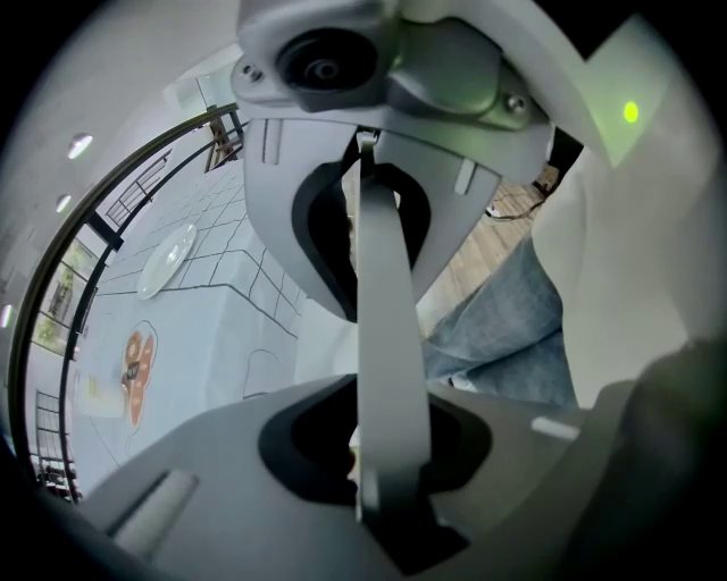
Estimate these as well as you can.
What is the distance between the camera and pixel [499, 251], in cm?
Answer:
About 111.5 centimeters.
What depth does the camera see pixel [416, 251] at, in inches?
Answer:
About 3.7 inches.
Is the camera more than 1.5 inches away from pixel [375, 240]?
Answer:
Yes.
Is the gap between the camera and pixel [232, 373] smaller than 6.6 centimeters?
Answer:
No.
